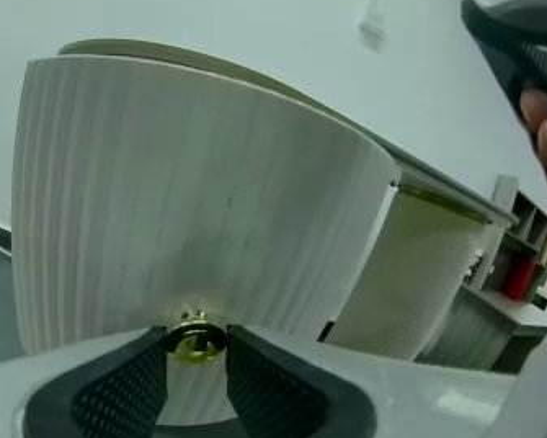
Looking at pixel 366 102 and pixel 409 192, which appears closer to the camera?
pixel 409 192

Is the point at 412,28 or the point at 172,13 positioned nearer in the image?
the point at 172,13

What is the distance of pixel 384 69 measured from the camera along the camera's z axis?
2.758 ft

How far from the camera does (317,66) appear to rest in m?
0.78

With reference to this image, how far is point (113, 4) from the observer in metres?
0.54

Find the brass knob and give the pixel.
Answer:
[196, 342]

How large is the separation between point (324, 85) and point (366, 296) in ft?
2.23

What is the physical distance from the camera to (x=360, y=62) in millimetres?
811

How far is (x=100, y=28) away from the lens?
0.55 meters

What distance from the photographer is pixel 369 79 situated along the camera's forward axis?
2.746ft

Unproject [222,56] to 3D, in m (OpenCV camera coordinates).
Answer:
(-0.140, -0.524, 0.694)

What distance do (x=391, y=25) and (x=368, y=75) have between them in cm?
24.8

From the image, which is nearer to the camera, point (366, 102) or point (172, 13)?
point (172, 13)

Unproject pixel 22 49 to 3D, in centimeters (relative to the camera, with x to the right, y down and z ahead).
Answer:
(-85.2, -62.3, 47.3)

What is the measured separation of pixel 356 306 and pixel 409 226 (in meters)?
0.27

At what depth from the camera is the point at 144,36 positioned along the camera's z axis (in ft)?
1.99

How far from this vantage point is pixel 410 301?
62.8 centimetres

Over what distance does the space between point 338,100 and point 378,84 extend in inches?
7.11
